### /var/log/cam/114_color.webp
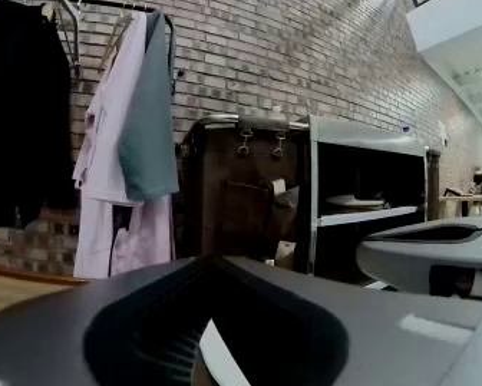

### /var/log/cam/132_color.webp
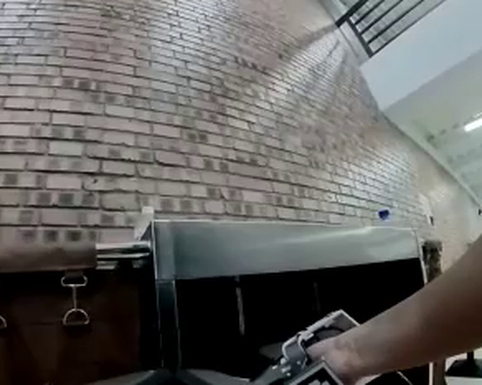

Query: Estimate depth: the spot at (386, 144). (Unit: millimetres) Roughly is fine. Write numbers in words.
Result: Two thousand three hundred sixty-six millimetres
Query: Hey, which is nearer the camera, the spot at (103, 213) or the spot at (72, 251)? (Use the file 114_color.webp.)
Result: The spot at (103, 213)
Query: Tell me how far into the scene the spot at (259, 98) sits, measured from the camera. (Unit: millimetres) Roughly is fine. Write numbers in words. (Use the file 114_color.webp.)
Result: One thousand forty-four millimetres
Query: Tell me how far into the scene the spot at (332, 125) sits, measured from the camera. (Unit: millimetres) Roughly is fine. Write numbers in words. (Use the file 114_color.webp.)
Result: Six hundred thirty-two millimetres
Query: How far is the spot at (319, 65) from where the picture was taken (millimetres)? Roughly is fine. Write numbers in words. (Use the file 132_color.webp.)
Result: Two thousand one hundred seven millimetres
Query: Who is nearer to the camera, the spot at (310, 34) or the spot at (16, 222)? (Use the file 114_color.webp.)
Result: The spot at (16, 222)
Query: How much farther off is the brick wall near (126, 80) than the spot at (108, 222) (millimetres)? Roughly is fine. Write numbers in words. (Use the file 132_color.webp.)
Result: Two hundred fifty-three millimetres
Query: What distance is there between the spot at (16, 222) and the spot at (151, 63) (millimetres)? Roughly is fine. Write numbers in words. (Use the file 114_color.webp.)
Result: Six hundred two millimetres
